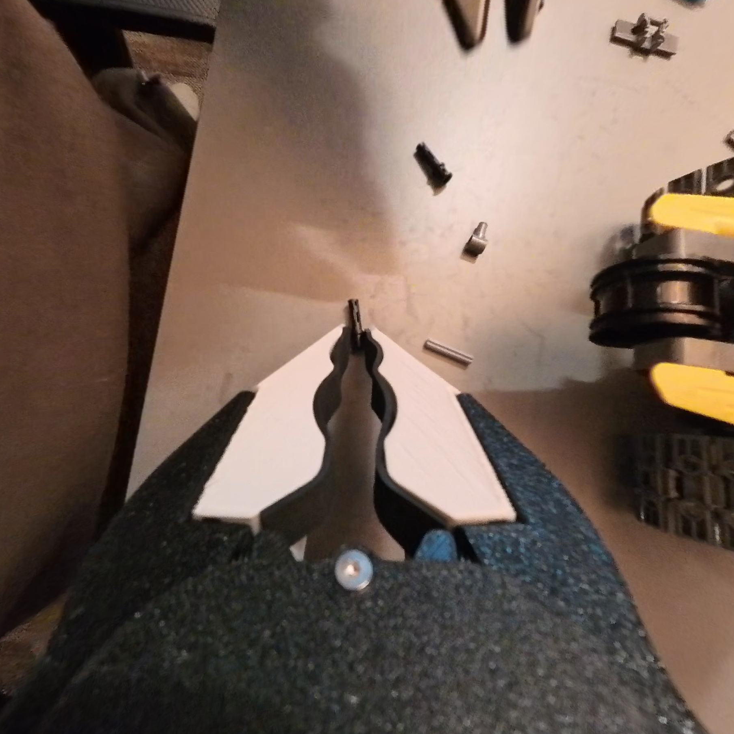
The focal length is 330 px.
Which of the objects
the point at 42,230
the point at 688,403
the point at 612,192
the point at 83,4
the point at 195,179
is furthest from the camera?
the point at 83,4

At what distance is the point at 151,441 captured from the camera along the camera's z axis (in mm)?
141

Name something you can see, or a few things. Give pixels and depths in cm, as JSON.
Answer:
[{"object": "black pin", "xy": [433, 167], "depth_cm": 16.4}, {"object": "grey axle", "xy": [447, 351], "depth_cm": 15.6}, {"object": "grey pin", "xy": [477, 237], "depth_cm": 16.0}]

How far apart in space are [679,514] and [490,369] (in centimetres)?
8.7

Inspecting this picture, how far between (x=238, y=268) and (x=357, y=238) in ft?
0.195

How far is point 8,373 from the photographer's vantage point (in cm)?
11.2

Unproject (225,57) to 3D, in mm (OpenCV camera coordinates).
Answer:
(-73, -160, 164)

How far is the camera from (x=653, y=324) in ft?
0.305

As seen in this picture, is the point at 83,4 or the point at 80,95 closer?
the point at 80,95

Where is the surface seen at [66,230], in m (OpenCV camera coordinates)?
(-0.116, -0.053, 0.122)

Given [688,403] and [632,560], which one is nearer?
[688,403]

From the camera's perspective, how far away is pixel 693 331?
0.303 feet

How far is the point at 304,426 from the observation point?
0.275 feet

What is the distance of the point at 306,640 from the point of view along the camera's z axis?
4.5 cm

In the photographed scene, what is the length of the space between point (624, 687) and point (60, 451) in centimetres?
17.5

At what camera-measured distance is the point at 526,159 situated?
17.6cm

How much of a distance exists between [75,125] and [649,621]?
12.92 inches

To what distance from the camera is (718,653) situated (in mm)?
158
